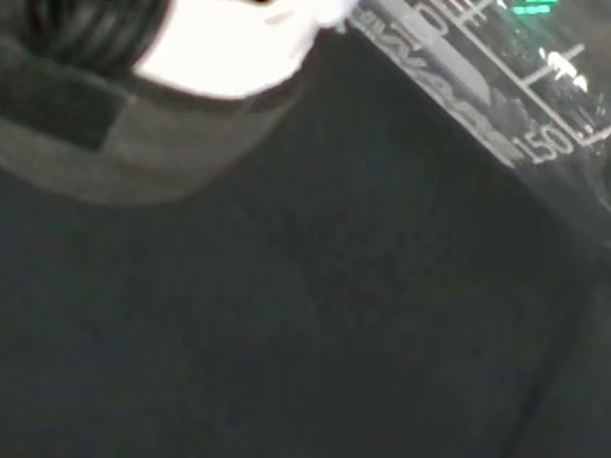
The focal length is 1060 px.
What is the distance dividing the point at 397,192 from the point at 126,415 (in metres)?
0.091

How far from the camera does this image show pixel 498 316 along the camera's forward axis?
0.291 metres

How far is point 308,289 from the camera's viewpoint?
0.859 feet

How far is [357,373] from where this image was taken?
10.48 inches

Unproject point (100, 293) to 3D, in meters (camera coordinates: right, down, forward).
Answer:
(-0.045, 0.014, 0.236)

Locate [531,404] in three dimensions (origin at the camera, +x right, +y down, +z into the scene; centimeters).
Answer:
(6.2, 4.9, 29.2)

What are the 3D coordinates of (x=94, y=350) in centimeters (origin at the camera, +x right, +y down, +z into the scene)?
(-4.5, 2.6, 23.4)

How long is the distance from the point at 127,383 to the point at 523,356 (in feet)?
0.373

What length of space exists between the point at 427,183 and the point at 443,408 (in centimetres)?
6.0

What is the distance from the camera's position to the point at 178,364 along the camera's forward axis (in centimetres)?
24.3

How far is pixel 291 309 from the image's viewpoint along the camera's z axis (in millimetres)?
259

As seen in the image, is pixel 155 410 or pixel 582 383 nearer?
pixel 155 410

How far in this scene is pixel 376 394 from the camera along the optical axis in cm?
26.8

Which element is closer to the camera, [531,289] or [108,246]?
[108,246]

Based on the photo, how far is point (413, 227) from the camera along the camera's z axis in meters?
0.280

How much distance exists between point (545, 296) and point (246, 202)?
0.318ft

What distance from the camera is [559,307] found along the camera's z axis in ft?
0.991

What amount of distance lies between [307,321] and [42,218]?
6.8 cm

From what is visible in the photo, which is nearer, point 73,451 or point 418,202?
point 73,451

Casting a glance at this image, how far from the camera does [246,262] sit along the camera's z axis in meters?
0.254

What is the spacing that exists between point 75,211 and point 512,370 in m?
0.128
